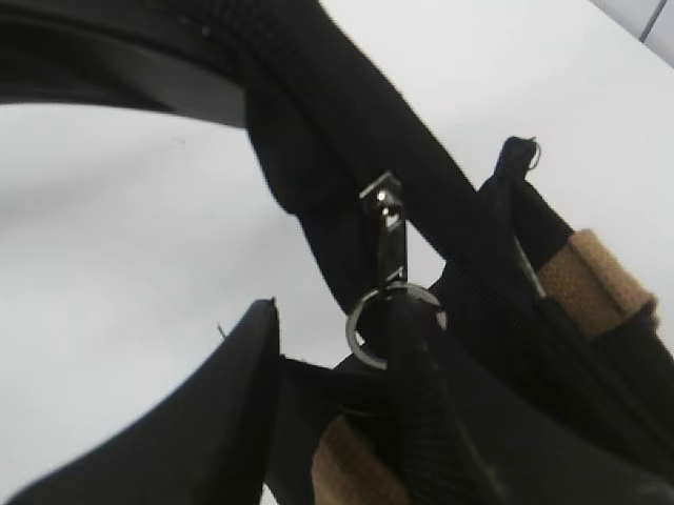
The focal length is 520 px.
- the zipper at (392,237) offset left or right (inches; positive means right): 0.5
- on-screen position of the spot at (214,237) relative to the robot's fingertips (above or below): above
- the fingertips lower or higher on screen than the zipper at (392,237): lower
